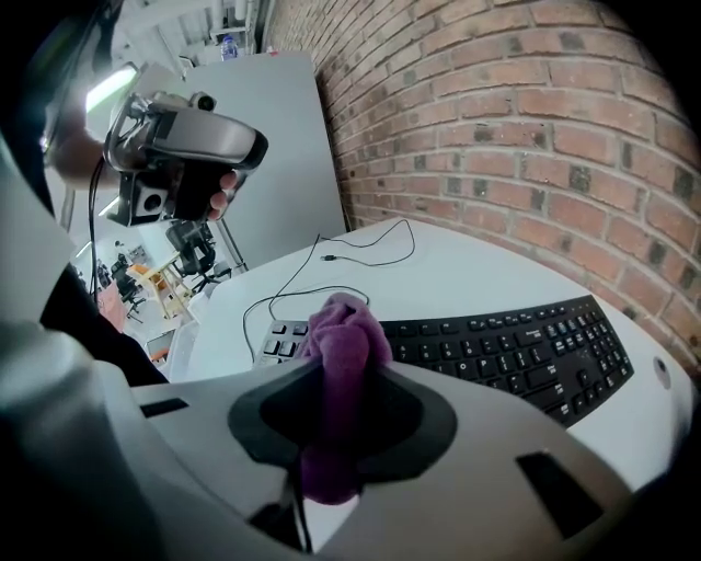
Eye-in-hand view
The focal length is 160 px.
Please tell me the depth of the cloth at column 344, row 329 as seen from the camera.
A) 2.8 cm
B) 5.2 cm
C) 9.7 cm
Answer:
C
Please tell me the depth of the surface at column 208, row 287 as seen from the camera.
A) 189.3 cm
B) 265.4 cm
Answer:
A
Please tell me the depth of the surface at column 376, row 288 as seen from the camera.
A) 48.2 cm
B) 25.4 cm
Answer:
B
Please tell me the depth of the surface at column 408, row 201 as seen from the camera.
A) 164.9 cm
B) 305.7 cm
C) 48.0 cm
D) 88.9 cm
Answer:
C
Please tell me the depth of the surface at column 241, row 178 as seen from the camera.
A) 20.0 cm
B) 10.9 cm
C) 6.0 cm
D) 3.2 cm
Answer:
B
